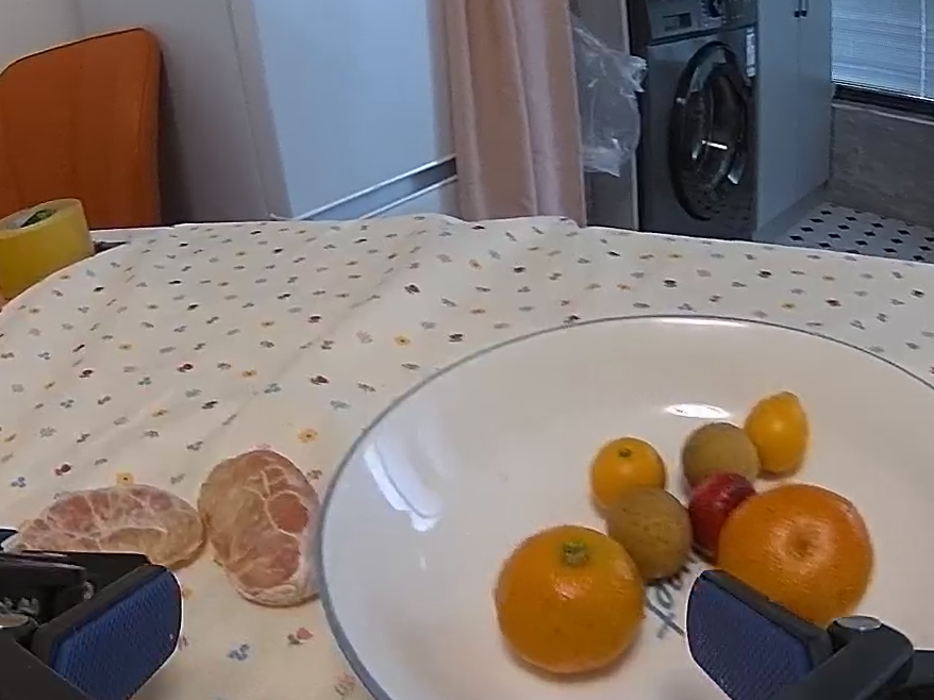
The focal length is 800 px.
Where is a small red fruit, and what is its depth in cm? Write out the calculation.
Location: (717, 495)
Edge pixels: (693, 539), (736, 472)
Size in pixels = sqrt((736 - 693)^2 + (539 - 472)^2) = 80 px
Real size ≈ 2.3 cm
Distance = focal length * real size / size in pixels = 800 * 2.3 / 80 = 23.0 cm
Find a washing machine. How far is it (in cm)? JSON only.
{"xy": [694, 23], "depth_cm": 158.1}
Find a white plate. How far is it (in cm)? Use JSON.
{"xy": [481, 461], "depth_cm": 26.7}
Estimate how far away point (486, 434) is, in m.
0.27
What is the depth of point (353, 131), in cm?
108.0
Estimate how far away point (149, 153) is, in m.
1.02
